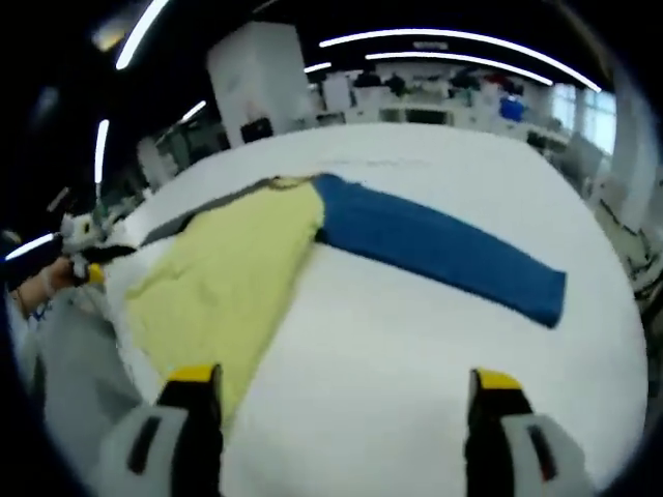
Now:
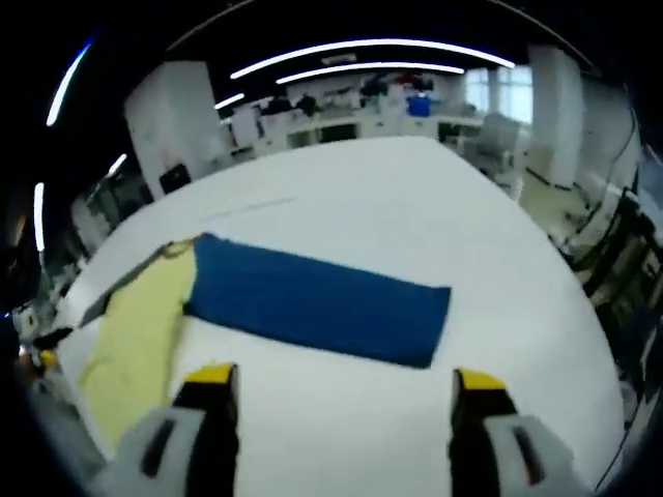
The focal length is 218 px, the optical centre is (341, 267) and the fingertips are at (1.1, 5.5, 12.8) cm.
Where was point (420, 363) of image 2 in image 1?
[548, 323]
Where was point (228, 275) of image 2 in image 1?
[363, 213]
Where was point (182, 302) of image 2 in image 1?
[316, 227]
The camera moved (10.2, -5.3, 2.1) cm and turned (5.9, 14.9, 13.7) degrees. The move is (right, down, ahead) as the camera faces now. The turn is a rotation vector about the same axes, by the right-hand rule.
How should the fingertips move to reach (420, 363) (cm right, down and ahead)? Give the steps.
Same point in image 1: (548, 323)
Lens distortion: too large to triangulate
Depth: about 15.7 cm
Right of the camera: about 6.4 cm
Down from the camera: about 7.9 cm
Offset = (right, down, depth) - fingertips = (6.4, 7.9, 15.7) - (1.1, 5.5, 12.8) = (5.3, 2.4, 2.9) cm
Between the fingers? no
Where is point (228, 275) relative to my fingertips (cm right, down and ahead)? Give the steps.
Same point in image 1: (363, 213)
Lens distortion: too large to triangulate
Depth: about 27.9 cm
Right of the camera: about -15.9 cm
Down from the camera: about 1.2 cm
Offset = (right, down, depth) - fingertips = (-15.9, 1.2, 27.9) - (1.1, 5.5, 12.8) = (-17.0, -4.3, 15.1) cm
Between the fingers? no
